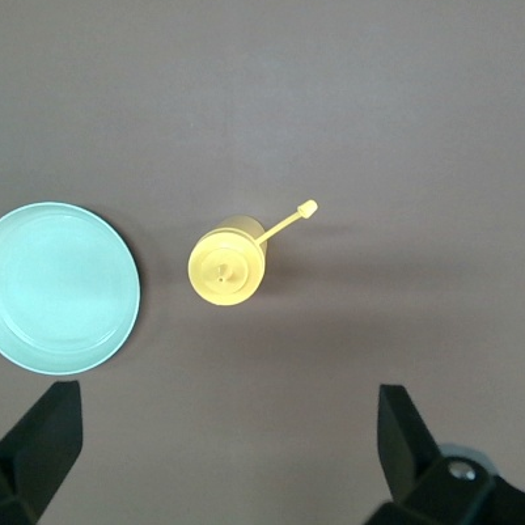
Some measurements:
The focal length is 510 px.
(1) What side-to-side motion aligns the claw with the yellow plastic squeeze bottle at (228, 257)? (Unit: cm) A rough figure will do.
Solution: For the yellow plastic squeeze bottle at (228, 257): 2 cm left.
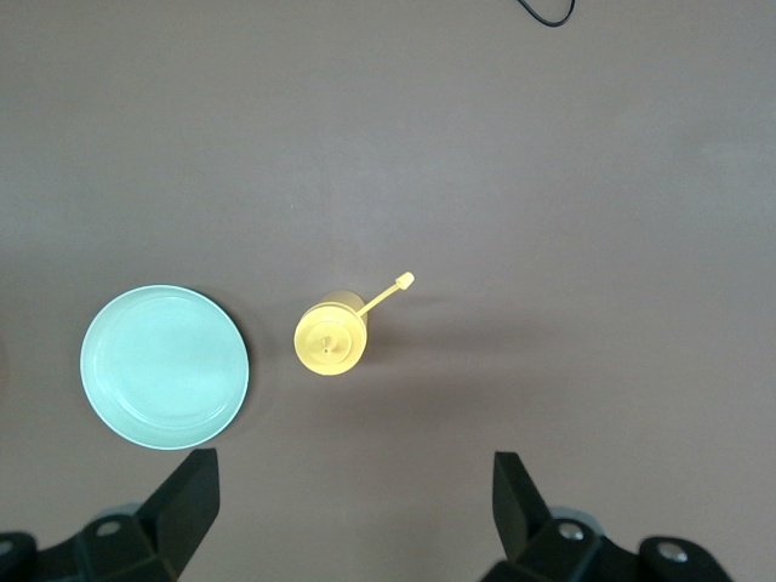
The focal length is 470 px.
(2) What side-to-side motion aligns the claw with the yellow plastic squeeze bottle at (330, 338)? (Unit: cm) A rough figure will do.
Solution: For the yellow plastic squeeze bottle at (330, 338): 4 cm left.
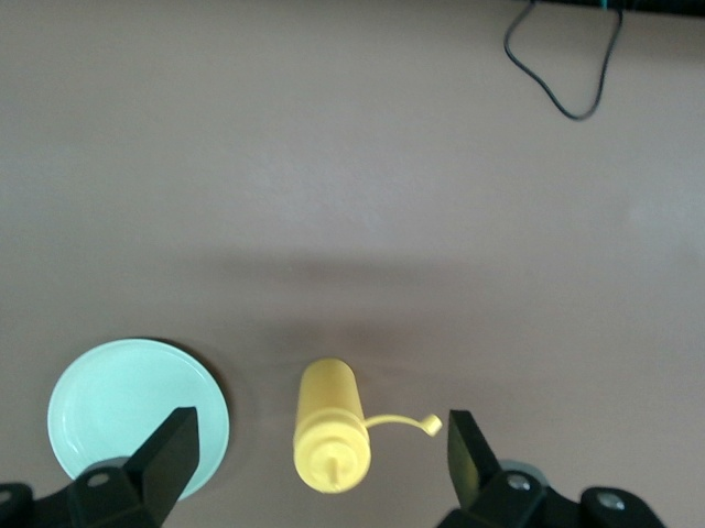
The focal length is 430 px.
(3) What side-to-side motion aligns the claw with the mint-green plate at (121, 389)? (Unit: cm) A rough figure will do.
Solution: For the mint-green plate at (121, 389): 26 cm left.
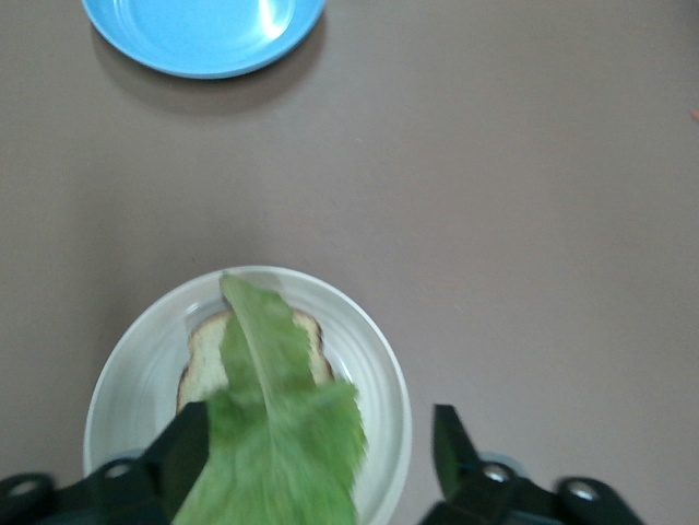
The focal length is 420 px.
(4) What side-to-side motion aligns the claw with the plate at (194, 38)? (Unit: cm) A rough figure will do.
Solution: For the plate at (194, 38): 12 cm left.
